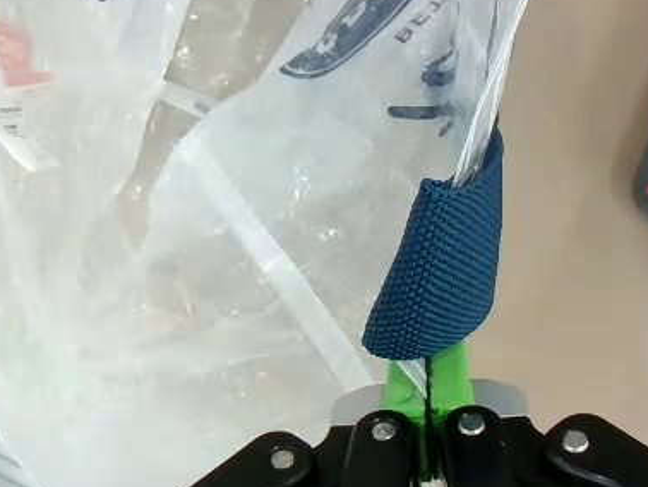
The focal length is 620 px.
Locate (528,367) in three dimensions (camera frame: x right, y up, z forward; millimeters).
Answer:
(117, -73, 342)

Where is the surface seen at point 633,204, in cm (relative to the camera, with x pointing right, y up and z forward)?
(17.3, 2.0, 31.9)

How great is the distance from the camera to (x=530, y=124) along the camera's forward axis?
313 millimetres

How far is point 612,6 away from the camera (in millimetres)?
298

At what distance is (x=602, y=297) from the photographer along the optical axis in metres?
0.332

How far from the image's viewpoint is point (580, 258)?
327mm

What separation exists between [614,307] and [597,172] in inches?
3.19

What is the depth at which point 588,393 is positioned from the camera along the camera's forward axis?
0.345 meters

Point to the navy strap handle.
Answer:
(438, 252)

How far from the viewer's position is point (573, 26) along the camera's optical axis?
11.89 inches

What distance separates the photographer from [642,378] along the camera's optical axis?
0.343m

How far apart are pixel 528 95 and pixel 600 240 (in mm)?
92

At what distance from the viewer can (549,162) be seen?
316 millimetres

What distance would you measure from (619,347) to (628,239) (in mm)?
66
